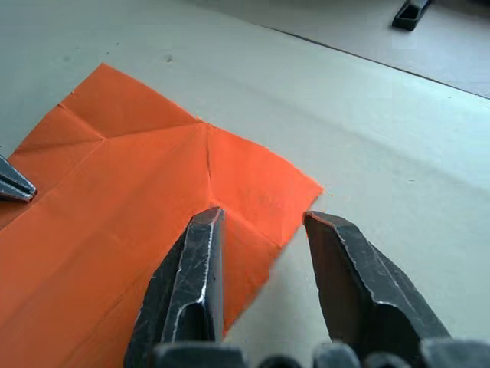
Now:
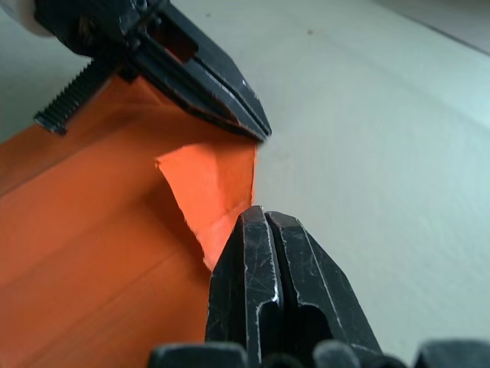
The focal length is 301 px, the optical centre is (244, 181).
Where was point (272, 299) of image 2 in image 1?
on the gripper
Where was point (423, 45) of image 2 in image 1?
[268, 43]
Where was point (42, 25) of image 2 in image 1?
out of view
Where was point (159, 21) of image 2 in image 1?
out of view
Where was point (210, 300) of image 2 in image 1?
on the gripper
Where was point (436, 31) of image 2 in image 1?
[280, 28]
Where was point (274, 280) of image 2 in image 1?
on the gripper
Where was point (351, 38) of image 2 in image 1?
[198, 49]
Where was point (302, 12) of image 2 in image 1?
[151, 32]
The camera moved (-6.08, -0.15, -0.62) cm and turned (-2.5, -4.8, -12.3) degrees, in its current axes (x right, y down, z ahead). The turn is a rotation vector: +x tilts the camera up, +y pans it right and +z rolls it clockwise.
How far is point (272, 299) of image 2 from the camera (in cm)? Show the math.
In image 1: it moves with the camera, so can't triangulate
Depth by eye ≈ 5.8 cm
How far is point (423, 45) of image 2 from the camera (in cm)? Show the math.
In image 1: (268, 43)
Lens distortion: small
With the camera's turn undone = (268, 43) rotated by (2.5, 4.8, 12.3) degrees = (326, 36)
Disparity in x = 326 − 423 = -97 px
Pixels from centre = 326 − 244 = 82 px
Depth = (focal length × move right − pixels from centre × move ahead) ÷ disparity = (301 × (-6.08) − 82 × (-0.62)) ÷ (-97) = (-1830.08 − (-50.84)) ÷ (-97) = -1779.24 ÷ (-97) = 18.3 cm
